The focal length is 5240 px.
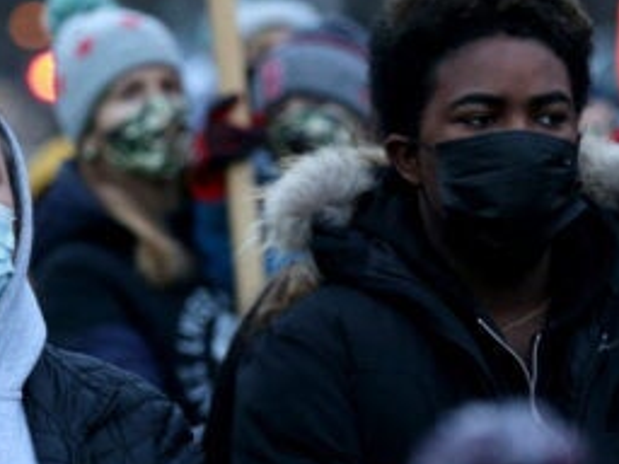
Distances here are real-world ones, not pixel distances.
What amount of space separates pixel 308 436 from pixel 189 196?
6405mm

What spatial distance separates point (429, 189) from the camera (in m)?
9.19

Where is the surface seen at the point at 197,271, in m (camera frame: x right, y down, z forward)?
(-0.30, 0.11, 14.15)

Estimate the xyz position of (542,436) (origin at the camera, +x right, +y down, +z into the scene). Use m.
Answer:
(0.21, 0.19, 4.74)

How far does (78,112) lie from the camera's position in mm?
15019

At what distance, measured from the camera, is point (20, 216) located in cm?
920

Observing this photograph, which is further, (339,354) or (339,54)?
(339,54)

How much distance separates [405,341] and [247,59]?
10744 millimetres

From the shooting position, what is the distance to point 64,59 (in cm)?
1566

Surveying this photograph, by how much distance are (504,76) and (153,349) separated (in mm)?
4129

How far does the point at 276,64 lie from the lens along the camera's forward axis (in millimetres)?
15840

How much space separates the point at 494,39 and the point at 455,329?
2.37 feet

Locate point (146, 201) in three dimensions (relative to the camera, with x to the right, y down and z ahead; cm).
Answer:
(-45, -8, 1449)

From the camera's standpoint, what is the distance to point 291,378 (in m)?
8.74

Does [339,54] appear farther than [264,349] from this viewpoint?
Yes

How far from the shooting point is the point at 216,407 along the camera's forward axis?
9742 mm

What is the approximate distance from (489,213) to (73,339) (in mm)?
3867

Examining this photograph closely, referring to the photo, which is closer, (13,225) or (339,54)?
(13,225)

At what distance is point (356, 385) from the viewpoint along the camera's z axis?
874 centimetres

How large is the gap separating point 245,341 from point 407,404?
3.72ft

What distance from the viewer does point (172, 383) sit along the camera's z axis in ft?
43.2
